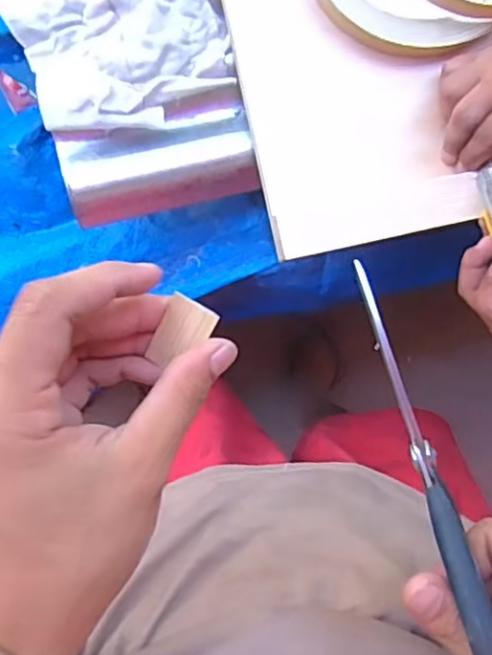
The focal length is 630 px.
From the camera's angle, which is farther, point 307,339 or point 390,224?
point 307,339

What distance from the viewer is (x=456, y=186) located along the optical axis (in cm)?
51.6

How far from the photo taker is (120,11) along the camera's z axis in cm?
52.1

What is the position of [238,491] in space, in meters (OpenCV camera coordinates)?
(-0.004, 0.110, 0.429)

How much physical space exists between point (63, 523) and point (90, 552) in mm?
15

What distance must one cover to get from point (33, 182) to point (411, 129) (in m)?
0.370

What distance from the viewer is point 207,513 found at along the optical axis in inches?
15.99

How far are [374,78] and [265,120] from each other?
9.8 cm

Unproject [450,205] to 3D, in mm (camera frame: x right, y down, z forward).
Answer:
(168, -101, 511)

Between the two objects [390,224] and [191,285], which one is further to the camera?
[191,285]

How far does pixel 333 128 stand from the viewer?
21.08 inches

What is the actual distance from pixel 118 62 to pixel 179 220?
6.22 inches

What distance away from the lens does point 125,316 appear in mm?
256

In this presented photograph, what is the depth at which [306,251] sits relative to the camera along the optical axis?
1.657 ft

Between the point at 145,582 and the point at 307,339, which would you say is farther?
the point at 307,339

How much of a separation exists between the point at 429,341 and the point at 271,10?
0.965 m

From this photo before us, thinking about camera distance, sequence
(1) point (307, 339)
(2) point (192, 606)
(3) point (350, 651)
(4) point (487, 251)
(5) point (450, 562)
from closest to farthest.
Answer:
1. (5) point (450, 562)
2. (3) point (350, 651)
3. (2) point (192, 606)
4. (4) point (487, 251)
5. (1) point (307, 339)

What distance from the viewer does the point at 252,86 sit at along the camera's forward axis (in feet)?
1.728

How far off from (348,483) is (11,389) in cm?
26.7

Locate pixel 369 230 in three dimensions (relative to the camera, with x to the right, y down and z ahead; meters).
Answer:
(0.102, -0.079, 0.513)

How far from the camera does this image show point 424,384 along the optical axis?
138.2 cm

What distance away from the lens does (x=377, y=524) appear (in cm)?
37.8

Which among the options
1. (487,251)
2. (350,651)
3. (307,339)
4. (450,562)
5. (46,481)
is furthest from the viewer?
(307,339)
